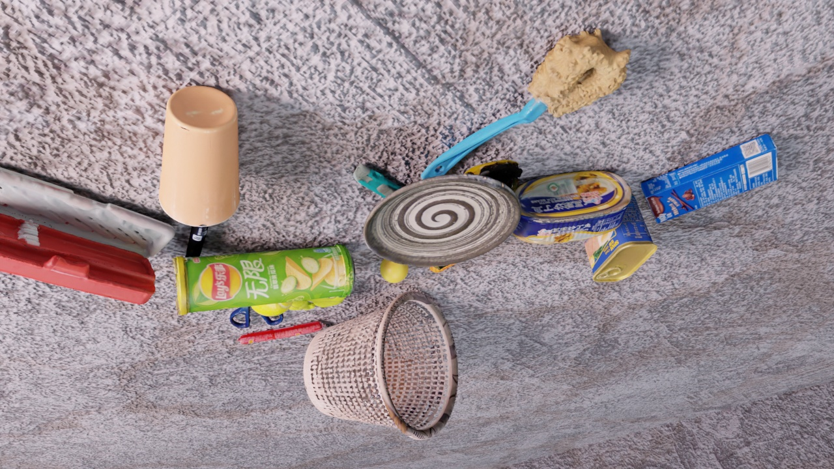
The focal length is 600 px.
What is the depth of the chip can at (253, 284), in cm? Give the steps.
Opposite edges: (176, 285), (354, 272)
Real span across the line of sight ≈ 22.7 cm
Span in the image = sqrt((354 - 176)^2 + (285 - 272)^2) = 178 px
Distance from the camera = focal length * real span / span in the image = 600 * 22.7 / 178 = 76.5 cm
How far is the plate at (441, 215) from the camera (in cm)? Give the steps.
Opposite edges: (364, 239), (519, 202)
Real span across the line of sight ≈ 17.9 cm
Span in the image = sqrt((519 - 364)^2 + (239 - 202)^2) = 159 px
Distance from the camera = focal length * real span / span in the image = 600 * 17.9 / 159 = 67.5 cm
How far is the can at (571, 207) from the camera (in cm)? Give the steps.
Opposite edges: (520, 212), (630, 199)
Real span across the line of sight ≈ 13.6 cm
Span in the image = sqrt((630 - 520)^2 + (212 - 199)^2) = 111 px
Distance from the camera = focal length * real span / span in the image = 600 * 13.6 / 111 = 73.5 cm
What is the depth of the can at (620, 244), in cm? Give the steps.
Opposite edges: (592, 279), (646, 226)
Real span across the line of sight ≈ 10.2 cm
Span in the image = sqrt((646 - 592)^2 + (279 - 226)^2) = 76 px
Distance from the camera = focal length * real span / span in the image = 600 * 10.2 / 76 = 80.5 cm
